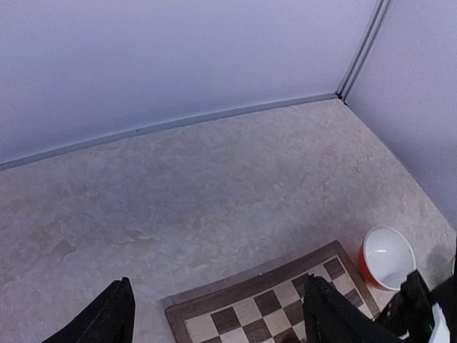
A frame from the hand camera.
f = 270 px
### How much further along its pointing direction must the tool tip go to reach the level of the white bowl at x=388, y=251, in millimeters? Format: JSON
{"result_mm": 211}

